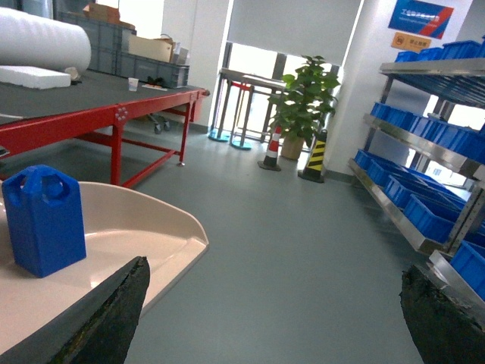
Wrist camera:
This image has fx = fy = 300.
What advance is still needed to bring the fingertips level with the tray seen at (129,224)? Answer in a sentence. Along the tool axis, the tray seen at (129,224) sits beyond the tool tip by 0.205 meters.
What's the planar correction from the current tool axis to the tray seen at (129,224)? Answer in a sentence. The alignment correction needed for the tray seen at (129,224) in gripper coordinates is 0.150 meters left and 0.142 meters down.
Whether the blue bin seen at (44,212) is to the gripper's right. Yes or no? No.
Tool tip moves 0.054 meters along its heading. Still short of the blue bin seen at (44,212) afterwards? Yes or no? Yes.
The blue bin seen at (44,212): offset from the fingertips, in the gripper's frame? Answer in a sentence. The TCP reaches the blue bin seen at (44,212) after a tool-frame translation of 0.183 meters left, 0.076 meters down and 0.132 meters forward.
